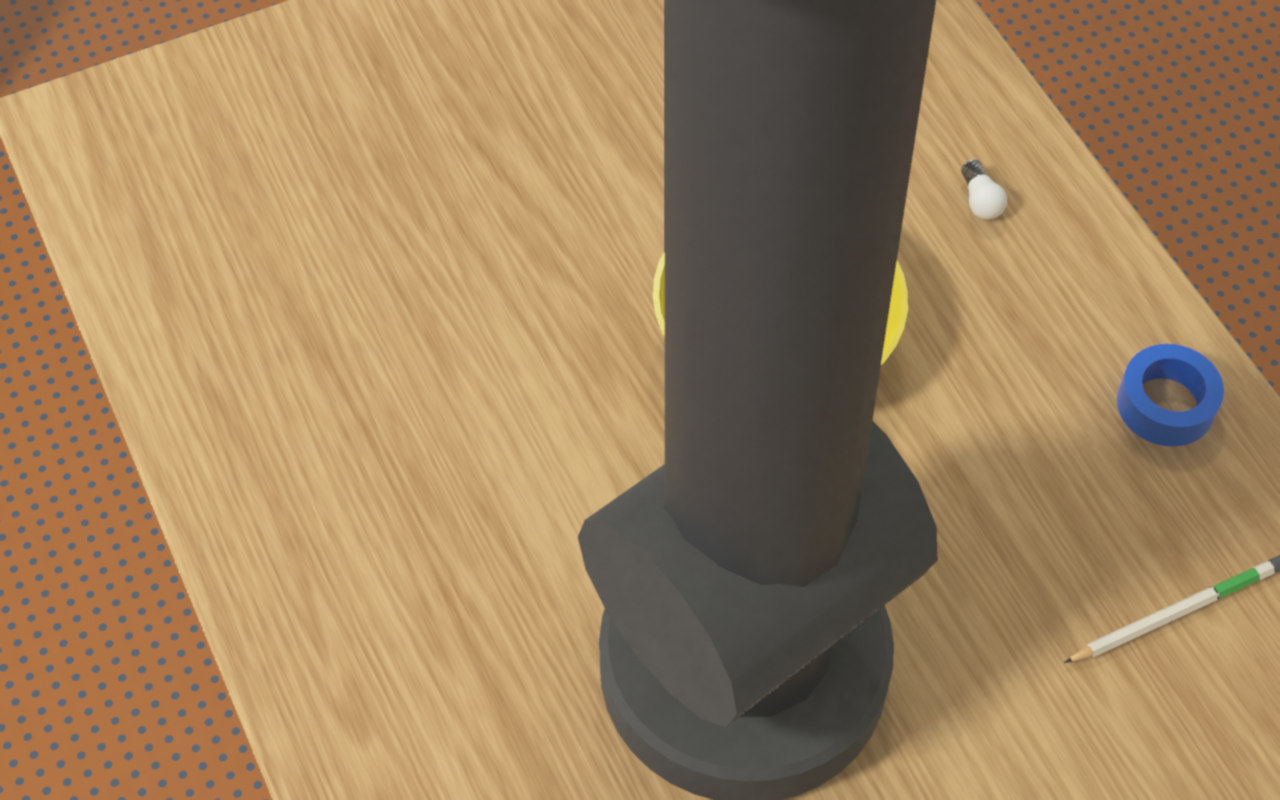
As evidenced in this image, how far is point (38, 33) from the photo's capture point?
6.958 ft

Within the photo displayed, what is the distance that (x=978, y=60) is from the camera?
1180 millimetres

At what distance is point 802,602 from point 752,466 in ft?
0.333

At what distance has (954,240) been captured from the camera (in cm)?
111.1

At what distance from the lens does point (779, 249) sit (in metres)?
0.637

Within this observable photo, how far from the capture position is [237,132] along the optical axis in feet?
3.765

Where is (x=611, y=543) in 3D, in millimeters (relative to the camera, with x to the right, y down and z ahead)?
(-12, 58, 840)

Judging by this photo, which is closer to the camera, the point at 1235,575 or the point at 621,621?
the point at 621,621

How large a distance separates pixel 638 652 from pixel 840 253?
30.2cm

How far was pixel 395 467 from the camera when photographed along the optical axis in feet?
3.387

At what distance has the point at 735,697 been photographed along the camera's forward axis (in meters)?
0.823

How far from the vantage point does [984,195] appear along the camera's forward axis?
1.103m

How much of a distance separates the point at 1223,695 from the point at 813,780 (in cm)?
20.3

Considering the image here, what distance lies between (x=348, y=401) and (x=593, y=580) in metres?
0.222

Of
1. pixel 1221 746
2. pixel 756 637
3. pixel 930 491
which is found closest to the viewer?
pixel 756 637

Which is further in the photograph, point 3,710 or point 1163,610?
point 3,710

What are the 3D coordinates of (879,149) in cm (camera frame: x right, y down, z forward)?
(7.1, -7.4, 61.1)

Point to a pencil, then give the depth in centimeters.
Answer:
(1177, 610), 98.5 centimeters
